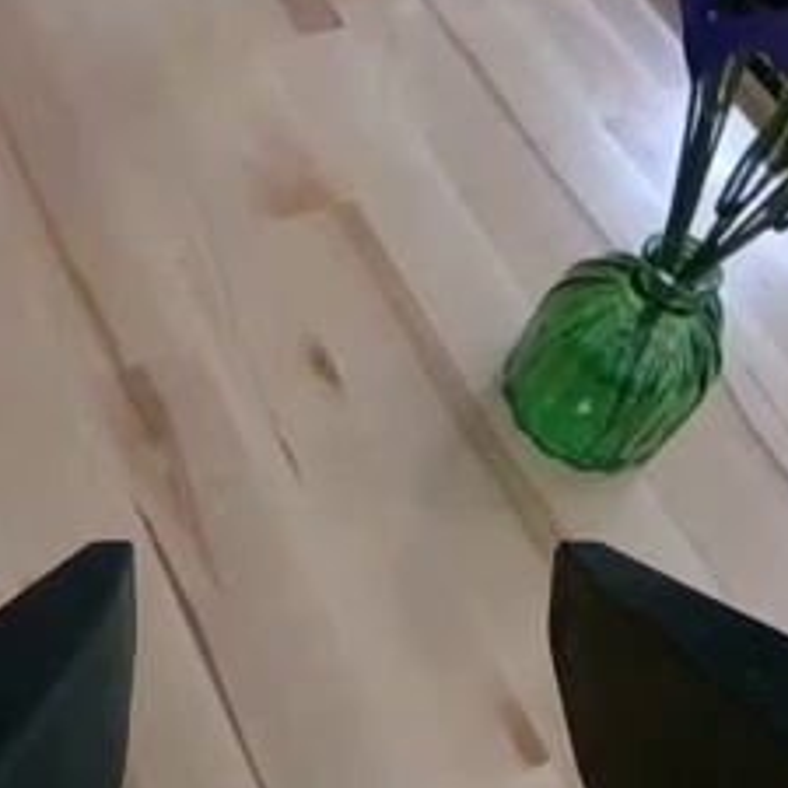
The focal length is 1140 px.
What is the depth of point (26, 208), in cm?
43.1
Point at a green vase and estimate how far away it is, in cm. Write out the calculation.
Position in the image: (614, 358)
Opposite edges: (552, 295), (688, 411)
Apparent span = √((688 − 552)² + (411 − 295)²) = 179 px
Real span ≈ 5.9 cm
Distance = focal length × real span ÷ apparent span = 1140 × 5.9 ÷ 179 = 37.6 cm
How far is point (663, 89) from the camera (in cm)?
53.0
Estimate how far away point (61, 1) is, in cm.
49.7
